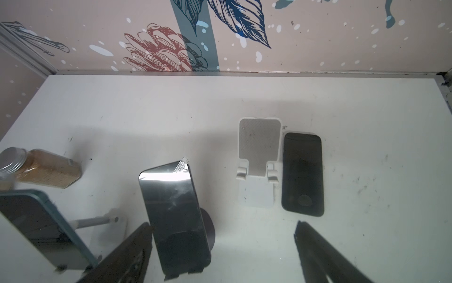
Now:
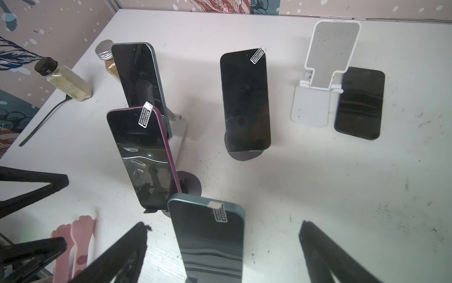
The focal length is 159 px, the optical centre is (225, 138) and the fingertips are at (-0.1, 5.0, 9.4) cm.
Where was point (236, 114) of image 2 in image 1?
[165, 235]
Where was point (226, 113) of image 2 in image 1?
[155, 235]
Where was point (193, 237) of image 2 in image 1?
out of view
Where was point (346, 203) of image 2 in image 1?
out of view
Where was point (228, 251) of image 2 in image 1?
out of view
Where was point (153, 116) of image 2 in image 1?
out of view
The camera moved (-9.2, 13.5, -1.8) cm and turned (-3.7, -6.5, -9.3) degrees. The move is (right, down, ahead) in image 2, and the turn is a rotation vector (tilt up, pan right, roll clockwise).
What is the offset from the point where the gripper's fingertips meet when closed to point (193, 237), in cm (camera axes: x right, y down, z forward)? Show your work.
Match in image 1: out of view, so can't triangulate
Estimated depth ≈ 15.8 cm
Right of the camera ≈ -3.1 cm
Down from the camera ≈ 9.2 cm
Offset = (right, down, depth) − fingertips = (-3.1, 9.2, 15.8) − (-0.1, 5.0, 9.4) = (-3.0, 4.2, 6.4) cm
Would closing now pinch that exact spot? no
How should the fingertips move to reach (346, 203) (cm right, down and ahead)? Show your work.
Match in image 1: out of view, so can't triangulate
Estimated depth ≈ 25.8 cm
Right of the camera ≈ 19.7 cm
Down from the camera ≈ 9.8 cm
Offset = (right, down, depth) − fingertips = (19.7, 9.8, 25.8) − (-0.1, 5.0, 9.4) = (19.8, 4.8, 16.4) cm
Would closing now pinch that exact spot? no
